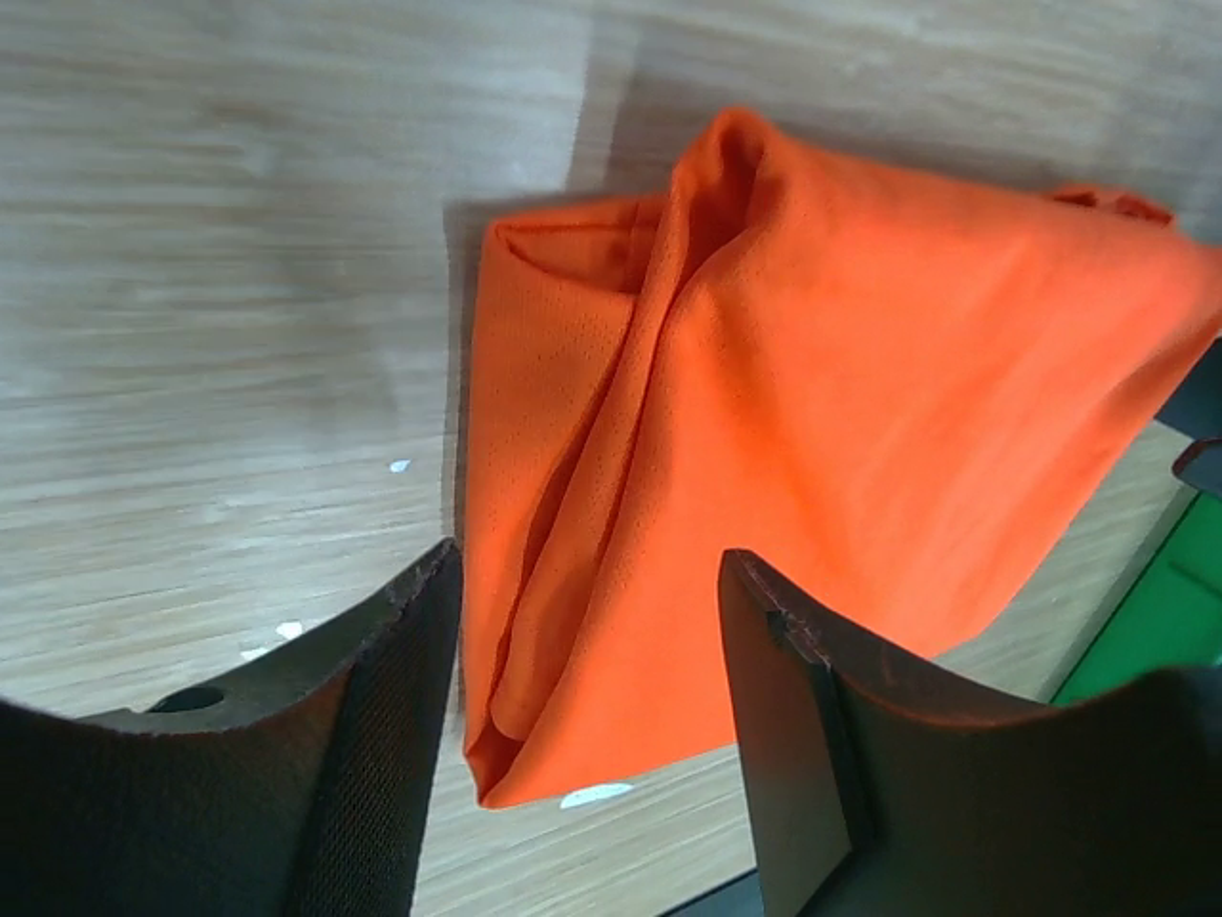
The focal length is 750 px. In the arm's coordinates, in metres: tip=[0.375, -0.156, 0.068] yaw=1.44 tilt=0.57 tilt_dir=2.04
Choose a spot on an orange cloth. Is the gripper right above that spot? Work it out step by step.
Orange cloth: pixel (867, 373)
Where the gripper would land: (526, 470)
Gap right in the picture ≈ 0.081 m
Gap up in the picture ≈ 0.017 m
Picture right, in the arm's axes = (cos(yaw), sin(yaw)) = (cos(1.44), sin(1.44)) = (0.130, 0.991)
Picture up, in the arm's axes = (-sin(yaw), cos(yaw)) = (-0.991, 0.130)
Move = gap right · picture right + gap up · picture up = 0.081 · (0.130, 0.991) + 0.017 · (-0.991, 0.130) = (-0.006, 0.082) m
Goal = tip + move = (0.375, -0.156) + (-0.006, 0.082) = (0.369, -0.074) m
Length of the move = √((-0.006)² + 0.082²) = 0.082 m
Lined up (within 0.02 m)? 0.082 ≥ 0.02, so no
